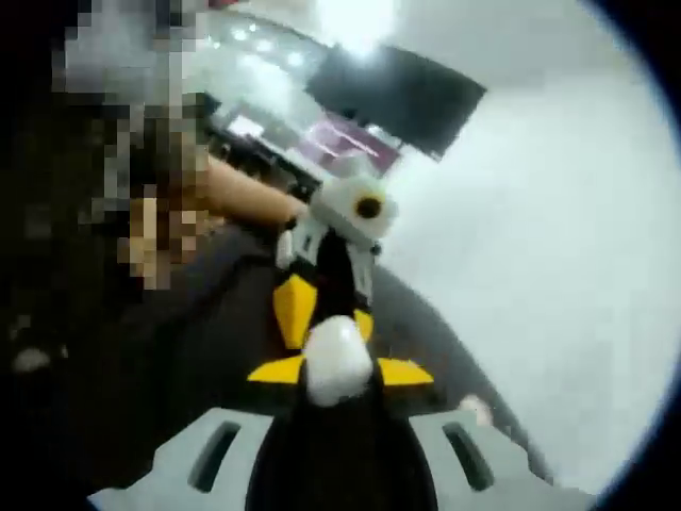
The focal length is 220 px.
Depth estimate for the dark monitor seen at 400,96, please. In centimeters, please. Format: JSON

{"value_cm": 61.8}

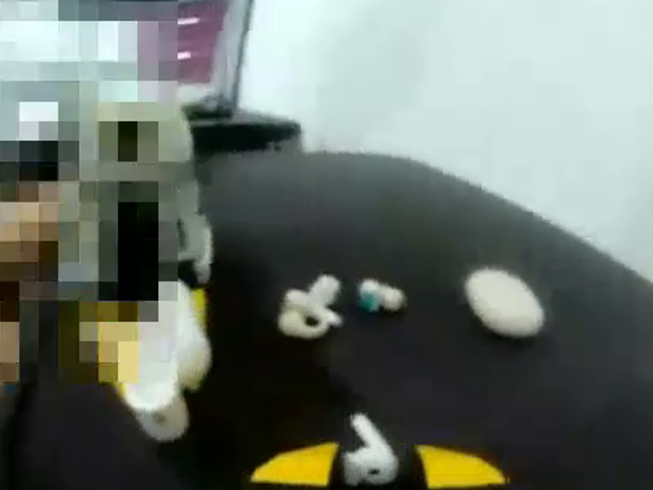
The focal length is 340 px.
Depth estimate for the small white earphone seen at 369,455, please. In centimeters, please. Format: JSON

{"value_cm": 11.6}

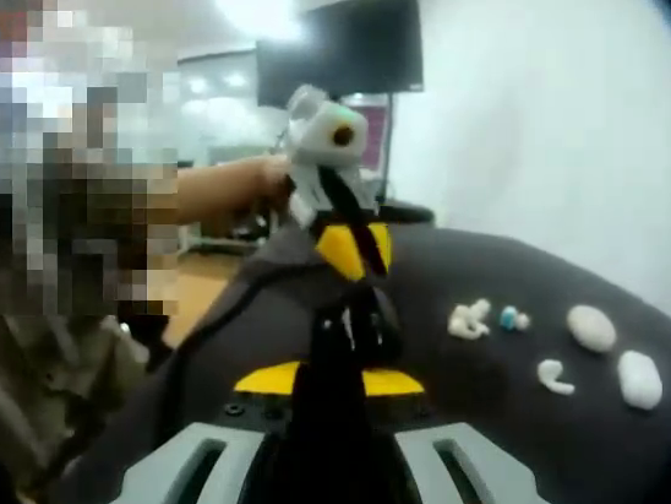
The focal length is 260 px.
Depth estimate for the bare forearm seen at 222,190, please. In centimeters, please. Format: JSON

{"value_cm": 28.4}

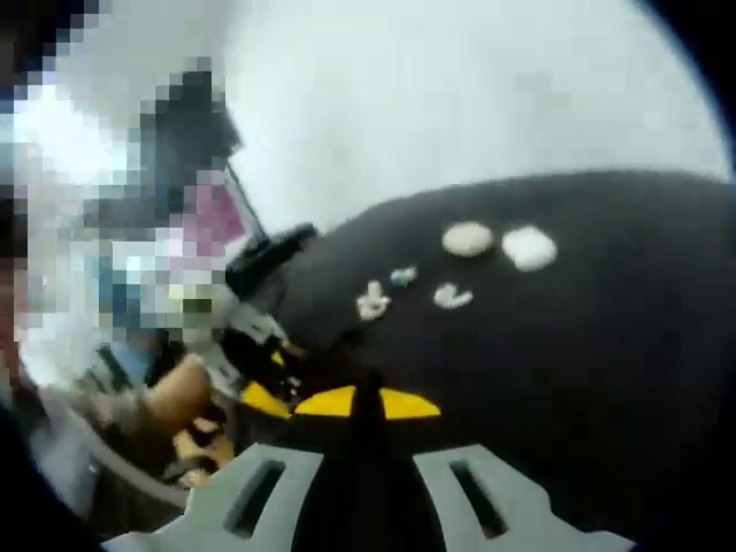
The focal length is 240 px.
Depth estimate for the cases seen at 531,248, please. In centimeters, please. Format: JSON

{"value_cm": 18.2}

